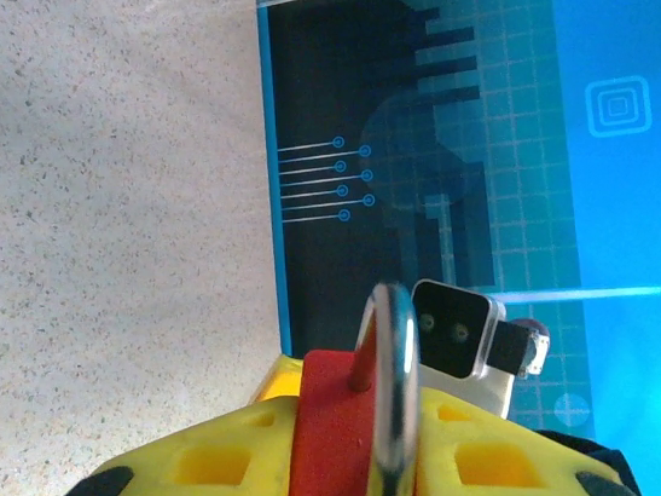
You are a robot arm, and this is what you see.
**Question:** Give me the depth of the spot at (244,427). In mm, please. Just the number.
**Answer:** 75

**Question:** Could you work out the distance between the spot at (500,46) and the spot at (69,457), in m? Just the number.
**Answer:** 0.677

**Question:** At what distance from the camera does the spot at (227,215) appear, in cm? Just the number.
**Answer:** 53.0

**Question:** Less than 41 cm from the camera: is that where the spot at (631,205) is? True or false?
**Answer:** false

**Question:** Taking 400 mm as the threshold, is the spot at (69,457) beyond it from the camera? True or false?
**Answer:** false

